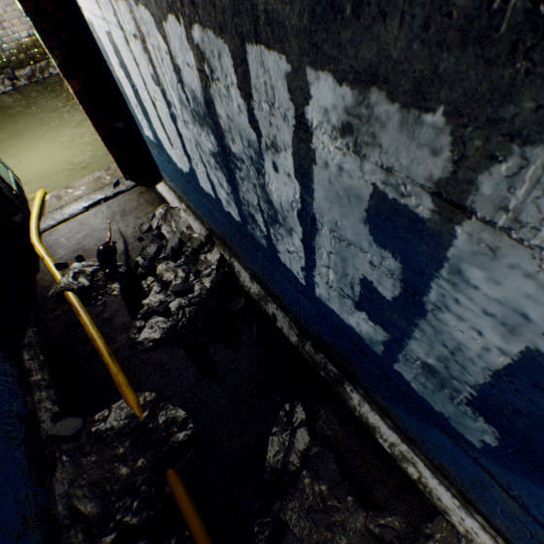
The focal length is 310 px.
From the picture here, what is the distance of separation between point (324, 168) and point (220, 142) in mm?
747

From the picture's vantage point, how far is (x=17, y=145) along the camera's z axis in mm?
5657

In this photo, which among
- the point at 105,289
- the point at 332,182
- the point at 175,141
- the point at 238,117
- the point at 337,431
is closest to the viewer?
the point at 332,182

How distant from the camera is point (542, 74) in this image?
0.41 metres

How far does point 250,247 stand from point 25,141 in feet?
19.7

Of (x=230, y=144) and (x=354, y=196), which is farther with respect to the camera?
(x=230, y=144)

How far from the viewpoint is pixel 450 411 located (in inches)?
42.6

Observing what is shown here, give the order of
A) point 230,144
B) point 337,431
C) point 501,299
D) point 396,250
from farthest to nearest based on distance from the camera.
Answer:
1. point 337,431
2. point 230,144
3. point 396,250
4. point 501,299

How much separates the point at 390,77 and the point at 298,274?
1069 mm

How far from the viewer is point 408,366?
1153 millimetres

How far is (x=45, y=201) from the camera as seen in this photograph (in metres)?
3.68

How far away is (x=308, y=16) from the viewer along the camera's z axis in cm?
68

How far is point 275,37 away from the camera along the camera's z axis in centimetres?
80

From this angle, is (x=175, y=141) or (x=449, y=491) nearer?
(x=449, y=491)

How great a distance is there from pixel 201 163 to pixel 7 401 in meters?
1.84

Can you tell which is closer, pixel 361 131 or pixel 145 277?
pixel 361 131

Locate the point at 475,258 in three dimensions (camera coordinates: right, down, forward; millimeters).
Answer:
(437, -28, 652)

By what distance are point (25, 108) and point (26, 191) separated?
2.78 meters

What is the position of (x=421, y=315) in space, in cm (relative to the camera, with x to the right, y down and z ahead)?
(45, 13, 92)

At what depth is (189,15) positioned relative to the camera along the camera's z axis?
42.9 inches

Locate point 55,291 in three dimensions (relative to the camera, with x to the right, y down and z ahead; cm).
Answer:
(-190, 18, 276)

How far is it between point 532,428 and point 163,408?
6.33ft

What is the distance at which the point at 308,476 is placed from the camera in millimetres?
1647
